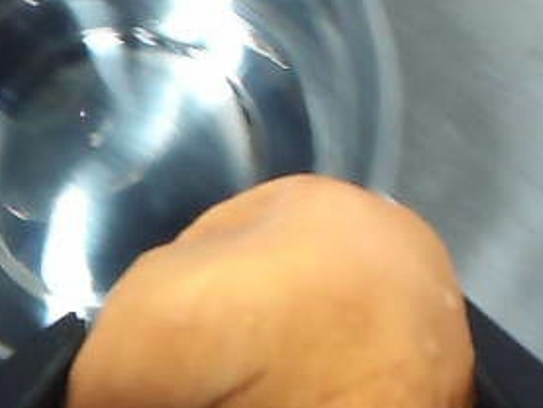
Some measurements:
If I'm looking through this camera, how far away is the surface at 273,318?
roughly 81 millimetres

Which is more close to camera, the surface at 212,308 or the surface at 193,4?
the surface at 212,308

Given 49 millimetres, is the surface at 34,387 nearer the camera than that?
no

